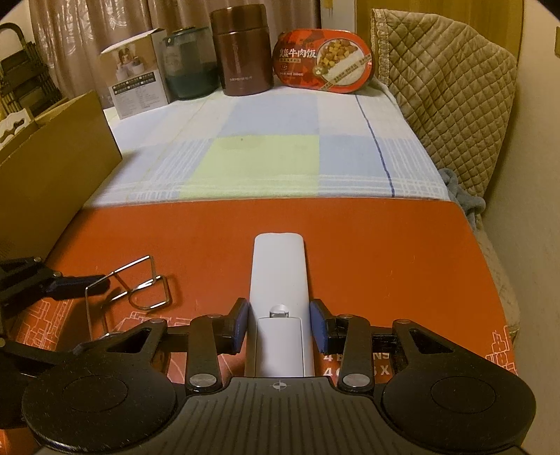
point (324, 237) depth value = 8 inches.
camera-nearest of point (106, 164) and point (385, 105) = Point (106, 164).
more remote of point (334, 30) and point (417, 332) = Point (334, 30).
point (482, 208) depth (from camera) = 20 inches.
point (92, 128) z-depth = 11 inches.
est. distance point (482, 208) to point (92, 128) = 32 inches.
